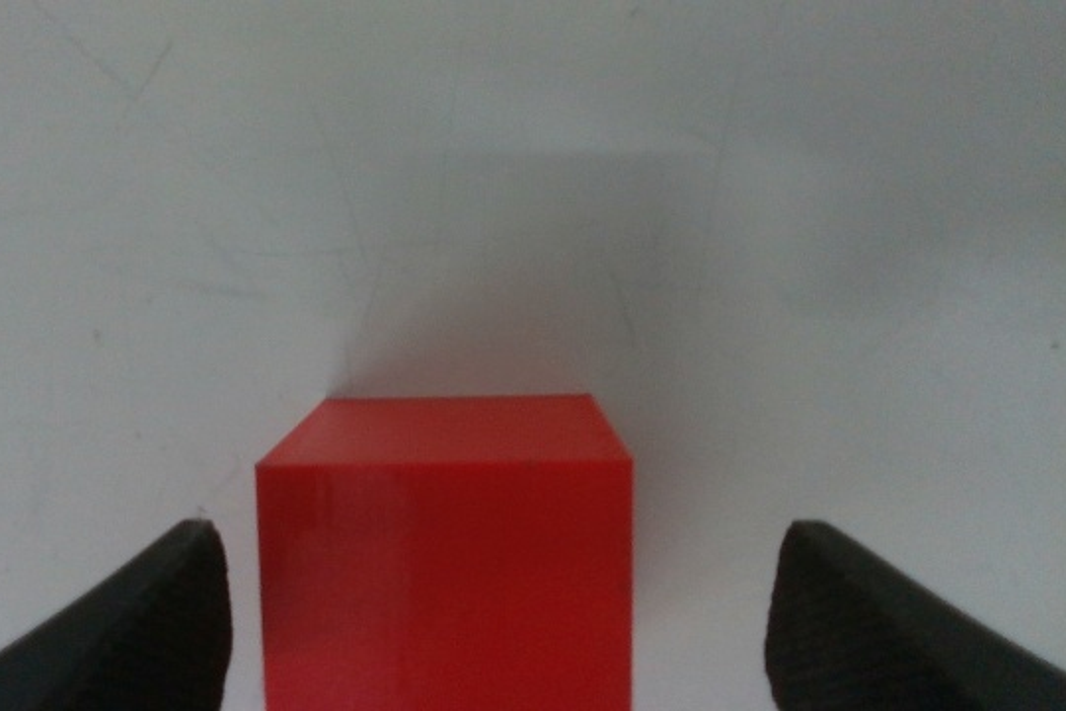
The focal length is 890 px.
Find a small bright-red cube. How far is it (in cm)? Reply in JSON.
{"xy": [445, 550], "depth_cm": 11.6}
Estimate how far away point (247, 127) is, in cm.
16.2
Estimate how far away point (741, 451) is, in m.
0.169
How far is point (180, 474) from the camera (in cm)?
17.2
